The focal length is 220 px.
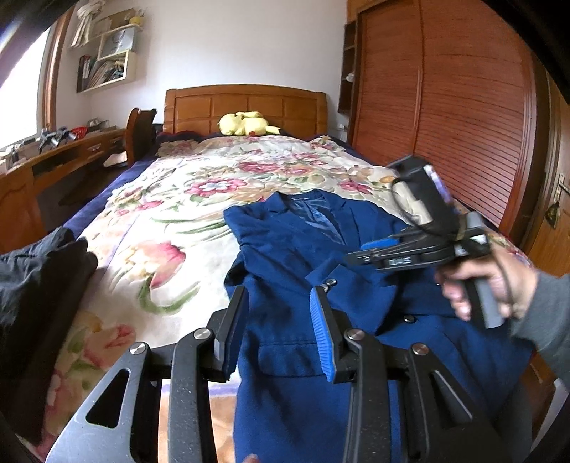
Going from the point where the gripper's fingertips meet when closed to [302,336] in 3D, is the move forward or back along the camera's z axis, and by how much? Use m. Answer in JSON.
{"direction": "forward", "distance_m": 0.100}

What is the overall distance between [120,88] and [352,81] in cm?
196.8

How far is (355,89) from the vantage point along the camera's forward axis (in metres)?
1.321

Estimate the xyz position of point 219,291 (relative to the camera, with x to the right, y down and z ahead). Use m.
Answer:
(-0.086, 0.073, 0.300)

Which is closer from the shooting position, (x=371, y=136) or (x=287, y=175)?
(x=287, y=175)

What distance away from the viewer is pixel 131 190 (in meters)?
0.649

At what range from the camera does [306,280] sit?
31.7cm

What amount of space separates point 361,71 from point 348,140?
606mm

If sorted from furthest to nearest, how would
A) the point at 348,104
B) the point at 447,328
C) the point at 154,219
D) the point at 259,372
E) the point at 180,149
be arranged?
the point at 348,104 → the point at 180,149 → the point at 154,219 → the point at 447,328 → the point at 259,372

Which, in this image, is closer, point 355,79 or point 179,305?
point 179,305

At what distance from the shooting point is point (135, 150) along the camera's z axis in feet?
3.150

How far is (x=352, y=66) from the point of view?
4.560ft

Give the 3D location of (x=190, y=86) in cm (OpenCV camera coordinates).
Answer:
(-74.2, -127.3, 138.4)

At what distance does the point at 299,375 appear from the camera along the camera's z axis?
181 mm

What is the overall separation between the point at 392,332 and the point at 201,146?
1.428 meters

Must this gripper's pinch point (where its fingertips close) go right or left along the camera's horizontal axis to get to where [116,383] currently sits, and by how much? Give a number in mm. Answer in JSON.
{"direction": "left", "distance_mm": 56}

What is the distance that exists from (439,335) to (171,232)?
0.509 meters

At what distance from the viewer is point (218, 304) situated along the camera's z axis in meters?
0.278

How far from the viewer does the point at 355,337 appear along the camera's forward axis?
0.240 feet

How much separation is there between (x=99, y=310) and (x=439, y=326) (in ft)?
1.590

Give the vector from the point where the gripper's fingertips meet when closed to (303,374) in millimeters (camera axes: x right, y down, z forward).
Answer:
(23, 95, 52)

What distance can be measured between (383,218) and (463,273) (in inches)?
13.96

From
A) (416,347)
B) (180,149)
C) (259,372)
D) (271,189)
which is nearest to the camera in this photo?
(416,347)

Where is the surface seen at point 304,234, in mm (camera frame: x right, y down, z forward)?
(51, -11, 441)

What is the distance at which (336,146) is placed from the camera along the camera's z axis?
4.928 ft

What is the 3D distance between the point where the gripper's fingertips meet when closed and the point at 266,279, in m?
0.185

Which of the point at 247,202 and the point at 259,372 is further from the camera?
the point at 247,202
